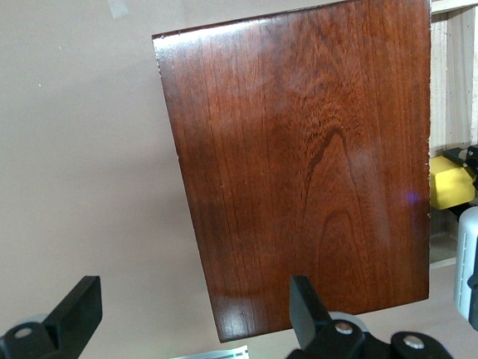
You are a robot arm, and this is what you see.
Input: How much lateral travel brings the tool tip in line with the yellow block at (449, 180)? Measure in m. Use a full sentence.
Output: The TCP must translate sideways to align with the yellow block at (449, 180), by 0.295m right.
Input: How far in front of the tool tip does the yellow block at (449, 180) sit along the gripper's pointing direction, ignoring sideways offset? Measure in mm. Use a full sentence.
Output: Depth-wise, along the approach, the yellow block at (449, 180) lies in front of the fingers by 229mm.
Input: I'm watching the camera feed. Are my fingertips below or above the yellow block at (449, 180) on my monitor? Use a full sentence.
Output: In the camera image, the fingertips are below the yellow block at (449, 180).
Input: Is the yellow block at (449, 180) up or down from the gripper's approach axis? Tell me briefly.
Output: Move up.
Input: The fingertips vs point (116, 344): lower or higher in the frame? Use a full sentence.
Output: In the frame, the fingertips appear higher than point (116, 344).
